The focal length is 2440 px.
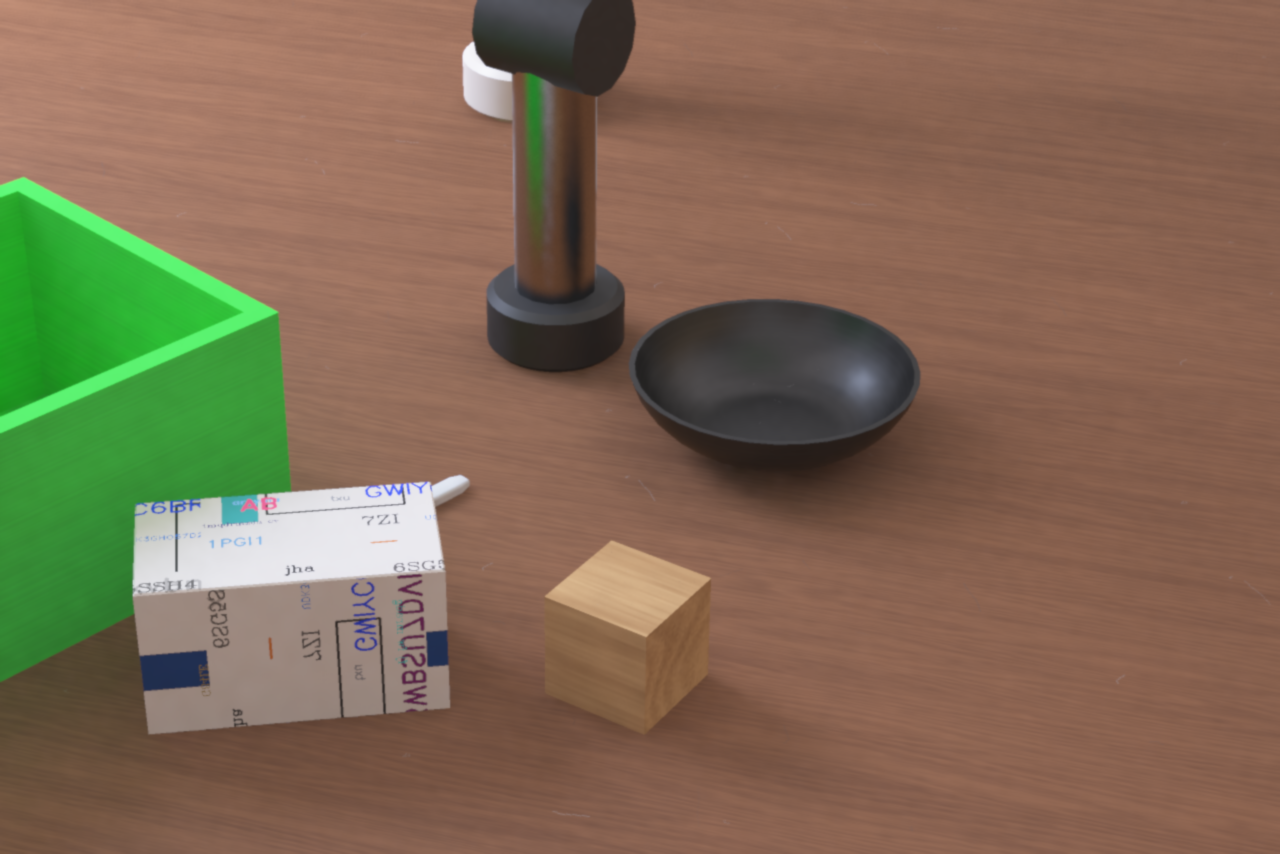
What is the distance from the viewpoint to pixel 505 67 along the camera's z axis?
4.061 ft

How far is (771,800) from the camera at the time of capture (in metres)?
1.004

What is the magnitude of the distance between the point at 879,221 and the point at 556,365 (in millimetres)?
267

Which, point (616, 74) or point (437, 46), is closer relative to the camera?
point (616, 74)

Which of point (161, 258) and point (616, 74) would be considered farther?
point (616, 74)

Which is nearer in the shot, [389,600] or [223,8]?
[389,600]

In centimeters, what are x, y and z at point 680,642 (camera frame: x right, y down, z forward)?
(1.7, 9.2, 104.3)

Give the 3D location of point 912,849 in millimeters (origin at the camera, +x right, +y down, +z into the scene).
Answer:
(109, 170, 980)

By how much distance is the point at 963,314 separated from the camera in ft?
4.476

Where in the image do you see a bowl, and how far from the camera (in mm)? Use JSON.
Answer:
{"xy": [774, 382], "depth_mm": 1285}

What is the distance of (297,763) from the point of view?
102.1cm

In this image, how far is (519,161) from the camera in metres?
1.262

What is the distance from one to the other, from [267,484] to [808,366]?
1.004 ft

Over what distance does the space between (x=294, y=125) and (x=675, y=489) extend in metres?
0.491

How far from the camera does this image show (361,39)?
1.694m

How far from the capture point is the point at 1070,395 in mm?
1289

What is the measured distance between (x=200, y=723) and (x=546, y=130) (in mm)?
373

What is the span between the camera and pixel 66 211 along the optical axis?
119.1cm
